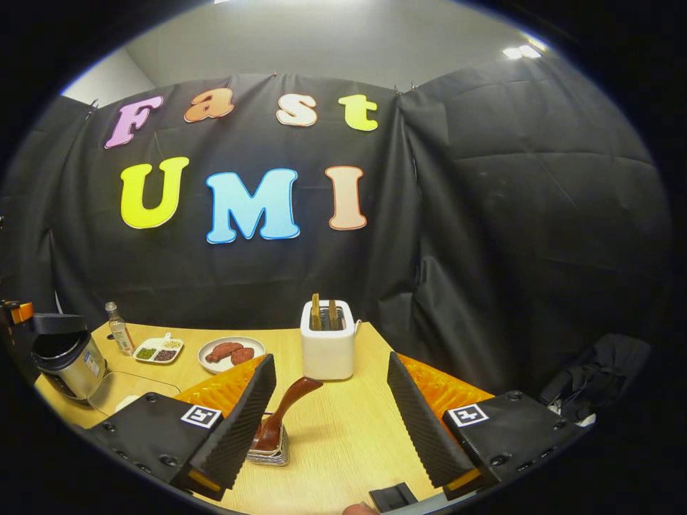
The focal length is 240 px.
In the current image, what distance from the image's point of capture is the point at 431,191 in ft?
2.965

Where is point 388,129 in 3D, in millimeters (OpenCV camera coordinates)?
(247, -769, 1028)

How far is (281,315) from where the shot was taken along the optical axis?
91.1 centimetres

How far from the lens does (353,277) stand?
101.1 cm

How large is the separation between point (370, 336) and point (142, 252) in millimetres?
953

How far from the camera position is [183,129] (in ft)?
2.208

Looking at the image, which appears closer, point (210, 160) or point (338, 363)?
point (338, 363)

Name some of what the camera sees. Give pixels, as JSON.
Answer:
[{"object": "chopstick holder", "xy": [270, 457]}, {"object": "bench", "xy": [344, 435]}, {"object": "wooden spoon", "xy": [298, 390]}]

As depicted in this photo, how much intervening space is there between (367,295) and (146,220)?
103.5 cm

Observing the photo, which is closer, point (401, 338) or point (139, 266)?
point (139, 266)

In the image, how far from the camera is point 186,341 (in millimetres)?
592

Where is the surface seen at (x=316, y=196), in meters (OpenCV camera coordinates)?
(-0.109, -0.288, 0.922)

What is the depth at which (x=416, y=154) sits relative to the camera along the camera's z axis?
37.61 inches

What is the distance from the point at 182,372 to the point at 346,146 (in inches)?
45.86

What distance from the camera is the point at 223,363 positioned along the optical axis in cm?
50.5

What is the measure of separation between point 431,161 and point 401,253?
0.498 m

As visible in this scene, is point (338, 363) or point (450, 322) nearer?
point (338, 363)

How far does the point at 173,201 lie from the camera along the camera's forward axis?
0.693 m
